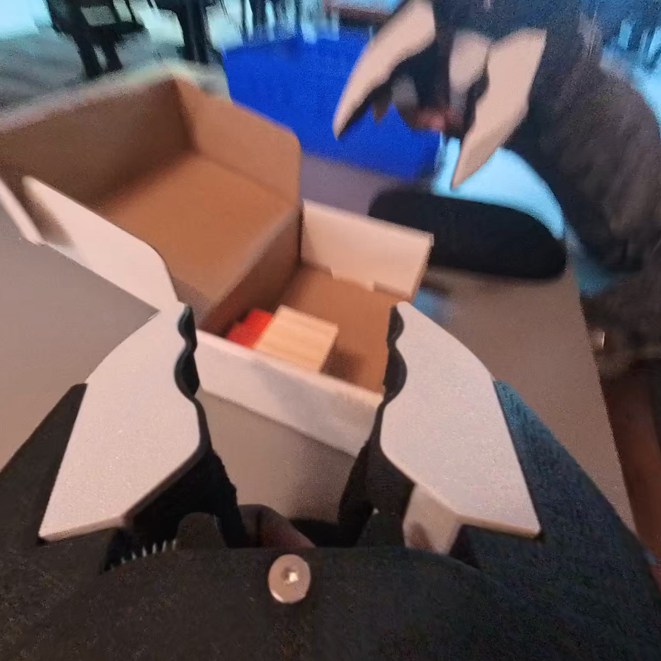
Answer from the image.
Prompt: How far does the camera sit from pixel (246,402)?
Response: 0.212m

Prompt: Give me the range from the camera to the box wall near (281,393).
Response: 0.191m

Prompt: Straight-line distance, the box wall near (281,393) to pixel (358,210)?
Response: 0.276m

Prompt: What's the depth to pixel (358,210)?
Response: 0.404m

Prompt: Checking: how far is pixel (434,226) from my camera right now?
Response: 0.356m

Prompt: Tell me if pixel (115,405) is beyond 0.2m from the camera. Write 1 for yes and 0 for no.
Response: 0

